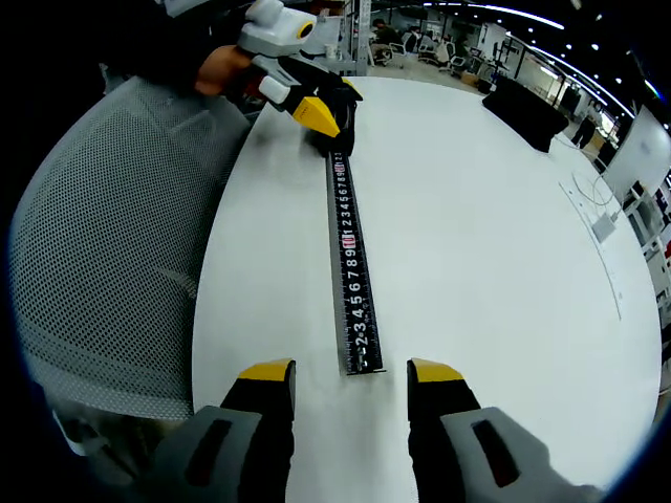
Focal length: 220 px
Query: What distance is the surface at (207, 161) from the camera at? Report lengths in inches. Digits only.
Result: 9.5
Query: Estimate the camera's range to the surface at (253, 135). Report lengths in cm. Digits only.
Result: 29.6
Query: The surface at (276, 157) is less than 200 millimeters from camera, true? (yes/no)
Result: No
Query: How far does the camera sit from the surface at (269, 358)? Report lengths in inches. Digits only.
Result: 5.8
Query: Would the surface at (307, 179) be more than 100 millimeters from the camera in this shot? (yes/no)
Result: Yes
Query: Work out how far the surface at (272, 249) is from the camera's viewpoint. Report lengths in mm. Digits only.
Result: 192
